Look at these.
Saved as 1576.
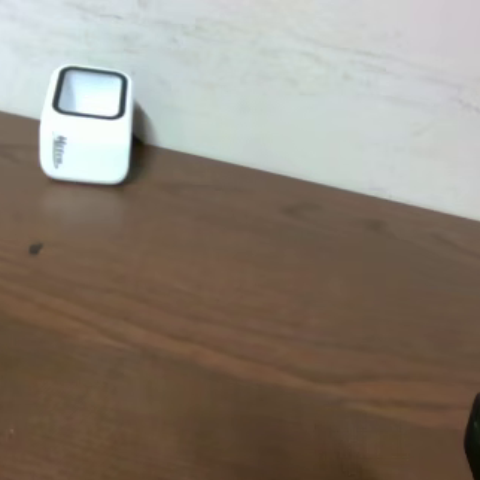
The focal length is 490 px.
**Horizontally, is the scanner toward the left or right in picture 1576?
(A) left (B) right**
(A)

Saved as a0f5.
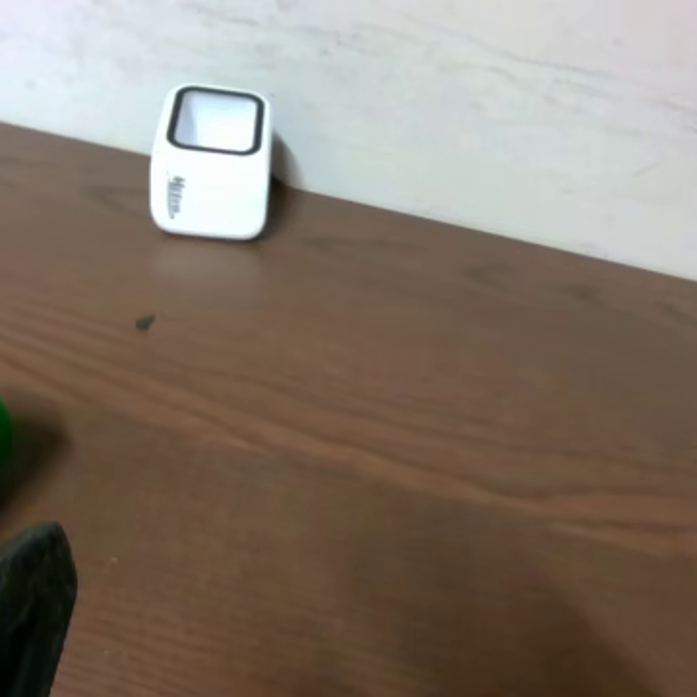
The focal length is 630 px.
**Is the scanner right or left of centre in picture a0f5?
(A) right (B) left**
(B)

